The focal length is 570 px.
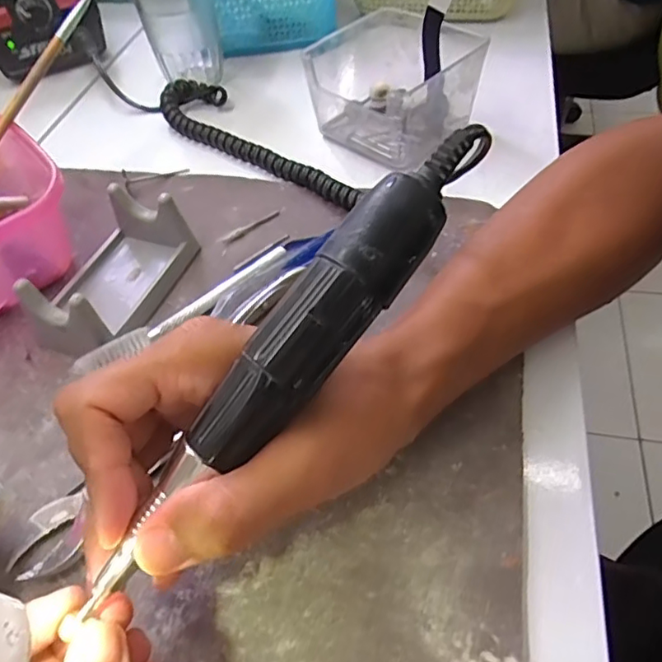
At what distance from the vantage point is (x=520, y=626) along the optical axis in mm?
209

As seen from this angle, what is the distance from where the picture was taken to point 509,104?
1.417 ft

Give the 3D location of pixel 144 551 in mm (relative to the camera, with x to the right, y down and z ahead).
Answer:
(-52, 62, 161)

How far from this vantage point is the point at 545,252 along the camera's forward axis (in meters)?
0.27

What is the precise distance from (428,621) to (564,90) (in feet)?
3.93

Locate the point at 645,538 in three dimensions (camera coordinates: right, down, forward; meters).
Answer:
(0.340, 0.225, 0.619)

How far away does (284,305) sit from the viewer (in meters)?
0.17

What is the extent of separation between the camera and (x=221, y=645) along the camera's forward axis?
213 mm

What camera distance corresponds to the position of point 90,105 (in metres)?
0.50

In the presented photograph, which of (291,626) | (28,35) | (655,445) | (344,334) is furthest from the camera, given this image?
(655,445)

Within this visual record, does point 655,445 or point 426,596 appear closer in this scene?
point 426,596

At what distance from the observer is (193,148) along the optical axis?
43.7 cm

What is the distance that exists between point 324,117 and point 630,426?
940mm

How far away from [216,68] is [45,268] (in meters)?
0.25

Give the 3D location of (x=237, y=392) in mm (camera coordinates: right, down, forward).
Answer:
(-28, 18, 170)

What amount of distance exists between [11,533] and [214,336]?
0.14 metres

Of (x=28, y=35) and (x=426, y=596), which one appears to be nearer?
(x=426, y=596)

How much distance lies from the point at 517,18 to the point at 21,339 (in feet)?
1.69

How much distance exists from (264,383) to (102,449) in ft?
0.17

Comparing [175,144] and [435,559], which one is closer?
[435,559]

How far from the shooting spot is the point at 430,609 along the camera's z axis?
0.22 m

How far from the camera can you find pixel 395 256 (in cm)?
17.2

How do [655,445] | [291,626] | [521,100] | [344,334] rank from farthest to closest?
[655,445]
[521,100]
[291,626]
[344,334]
